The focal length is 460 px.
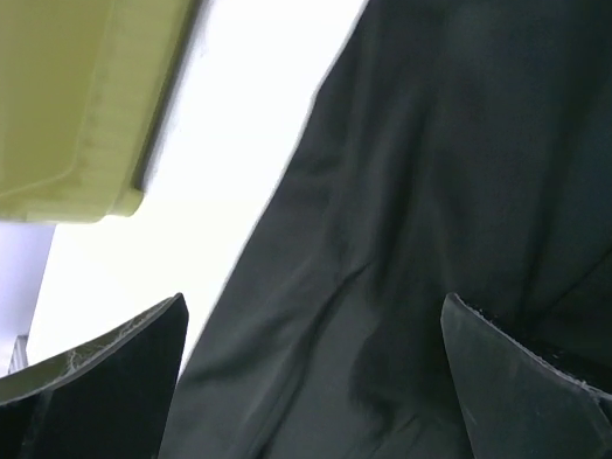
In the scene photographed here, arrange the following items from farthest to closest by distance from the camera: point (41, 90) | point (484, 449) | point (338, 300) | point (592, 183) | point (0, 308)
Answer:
1. point (0, 308)
2. point (41, 90)
3. point (338, 300)
4. point (592, 183)
5. point (484, 449)

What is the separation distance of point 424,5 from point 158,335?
0.528 feet

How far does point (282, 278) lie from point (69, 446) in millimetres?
166

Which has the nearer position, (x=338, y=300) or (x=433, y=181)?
(x=433, y=181)

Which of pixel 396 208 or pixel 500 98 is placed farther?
pixel 396 208

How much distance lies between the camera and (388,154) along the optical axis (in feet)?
0.624

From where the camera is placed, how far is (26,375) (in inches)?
3.46

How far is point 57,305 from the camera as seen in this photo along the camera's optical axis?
0.578 metres

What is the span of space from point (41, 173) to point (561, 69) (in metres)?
0.329

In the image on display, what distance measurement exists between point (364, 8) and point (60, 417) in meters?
0.199

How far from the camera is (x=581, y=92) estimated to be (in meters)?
0.140

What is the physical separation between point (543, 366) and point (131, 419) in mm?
91

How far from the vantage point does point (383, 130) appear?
7.75 inches

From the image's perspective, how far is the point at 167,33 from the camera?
1.092 feet

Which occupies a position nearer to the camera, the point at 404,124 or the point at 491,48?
the point at 491,48

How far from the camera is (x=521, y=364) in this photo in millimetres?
90

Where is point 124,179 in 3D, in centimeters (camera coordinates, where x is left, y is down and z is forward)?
(14.7, -4.1, 37.5)

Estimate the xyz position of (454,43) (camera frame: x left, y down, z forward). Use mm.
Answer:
(-57, -71, 174)

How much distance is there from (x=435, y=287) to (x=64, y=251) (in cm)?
53.0

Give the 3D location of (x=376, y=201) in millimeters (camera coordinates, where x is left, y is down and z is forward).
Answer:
(-30, -12, 191)

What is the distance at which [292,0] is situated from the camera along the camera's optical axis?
26.5 cm

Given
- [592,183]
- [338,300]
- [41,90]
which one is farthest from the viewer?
[41,90]

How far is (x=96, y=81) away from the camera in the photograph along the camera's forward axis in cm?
31.7
